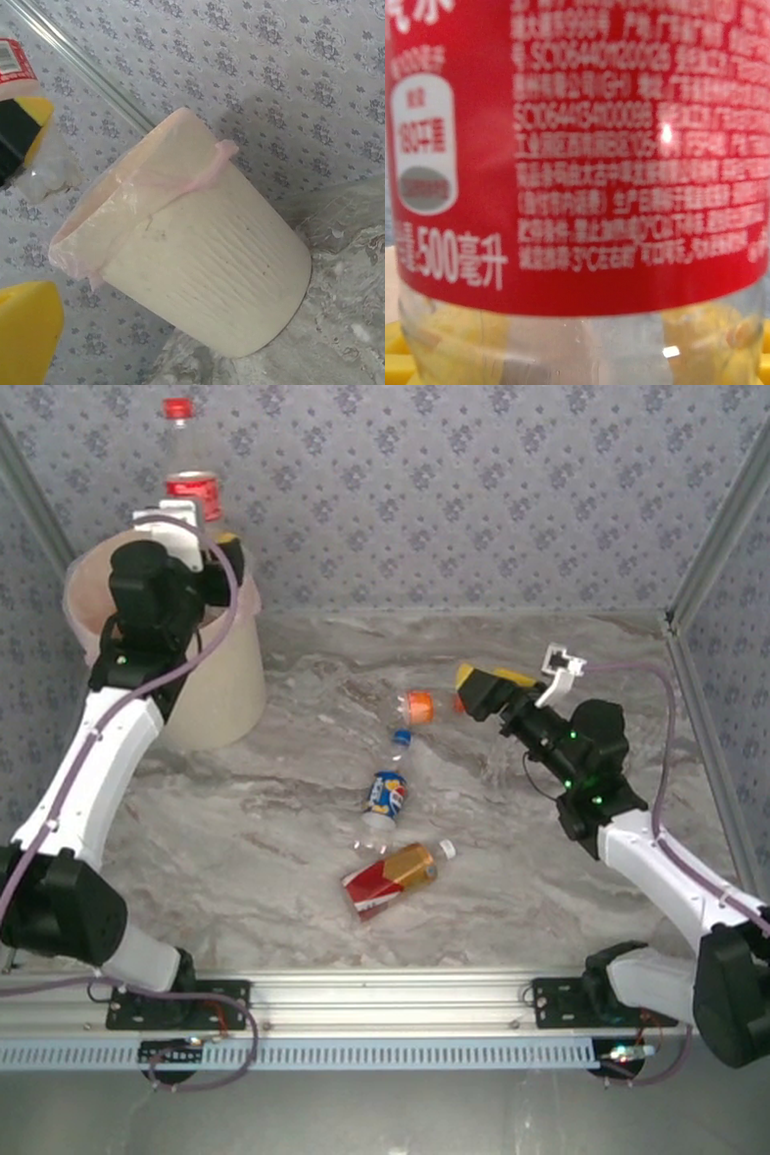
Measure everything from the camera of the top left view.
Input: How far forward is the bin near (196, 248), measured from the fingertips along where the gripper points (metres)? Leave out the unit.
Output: 0.299
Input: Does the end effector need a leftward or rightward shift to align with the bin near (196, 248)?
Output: left
